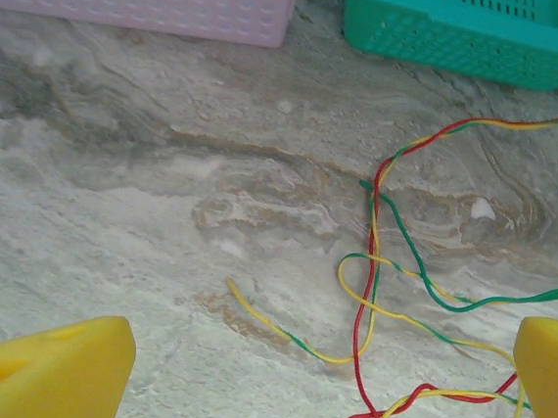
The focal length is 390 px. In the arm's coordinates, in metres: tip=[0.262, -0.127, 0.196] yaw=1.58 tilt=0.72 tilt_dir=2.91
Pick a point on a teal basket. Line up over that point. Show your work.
Teal basket: at (532, 23)
Where the gripper would land: (270, 309)
Error right in the image ≈ 0.142 m
Error up in the image ≈ 0.165 m
Image right, in the arm's axes = (cos(yaw), sin(yaw)) = (cos(1.58), sin(1.58)) = (-0.009, 1.000)
Image up, in the arm's axes = (-sin(yaw), cos(yaw)) = (-1.000, -0.009)
Move = error right · image right + error up · image up = 0.142 · (-0.009, 1.000) + 0.165 · (-1.000, -0.009) = (-0.166, 0.141) m
Target = tip + move = (0.262, -0.127) + (-0.166, 0.141) = (0.096, 0.014) m
Length of the move = √((-0.166)² + 0.141²) = 0.218 m
Already lined up (within 0.02 m)? 0.218 ≥ 0.02, so no
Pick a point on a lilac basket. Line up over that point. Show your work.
Lilac basket: at (240, 1)
Where the gripper would land: (270, 309)
Error right in the image ≈ -0.030 m
Error up in the image ≈ 0.193 m
Image right, in the arm's axes = (cos(yaw), sin(yaw)) = (cos(1.58), sin(1.58)) = (-0.009, 1.000)
Image up, in the arm's axes = (-sin(yaw), cos(yaw)) = (-1.000, -0.009)
Move = error right · image right + error up · image up = -0.030 · (-0.009, 1.000) + 0.193 · (-1.000, -0.009) = (-0.193, -0.032) m
Target = tip + move = (0.262, -0.127) + (-0.193, -0.032) = (0.069, -0.159) m
Length of the move = √((-0.193)² + (-0.032)²) = 0.196 m
Already lined up (within 0.02 m)? 0.196 ≥ 0.02, so no
